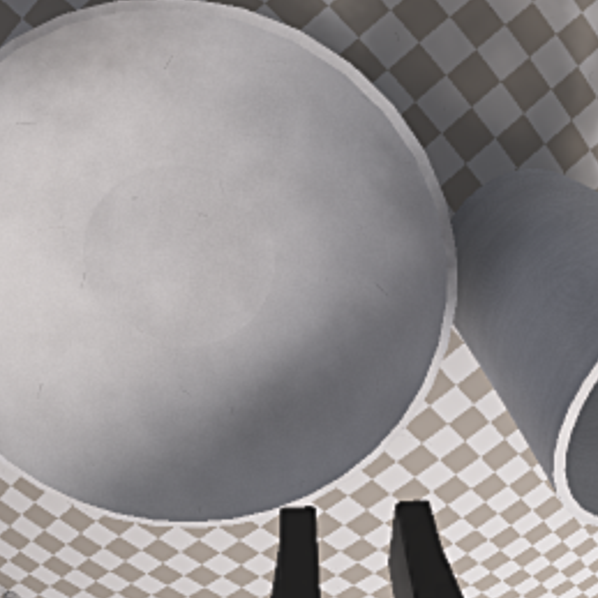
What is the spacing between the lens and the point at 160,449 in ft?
0.660

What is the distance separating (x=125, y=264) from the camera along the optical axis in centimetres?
18.9

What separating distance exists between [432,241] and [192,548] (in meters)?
0.195

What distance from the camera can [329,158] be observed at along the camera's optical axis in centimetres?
16.6

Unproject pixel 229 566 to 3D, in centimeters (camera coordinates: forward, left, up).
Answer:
(26.3, 3.5, -13.6)

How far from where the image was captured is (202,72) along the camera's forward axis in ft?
0.496

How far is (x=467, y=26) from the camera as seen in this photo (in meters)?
0.166

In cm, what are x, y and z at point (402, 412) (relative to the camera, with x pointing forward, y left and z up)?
(17.2, -3.3, -3.5)

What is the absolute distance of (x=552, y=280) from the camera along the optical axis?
129mm

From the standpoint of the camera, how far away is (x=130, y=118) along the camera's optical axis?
165 millimetres

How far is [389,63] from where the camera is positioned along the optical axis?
17.1 cm
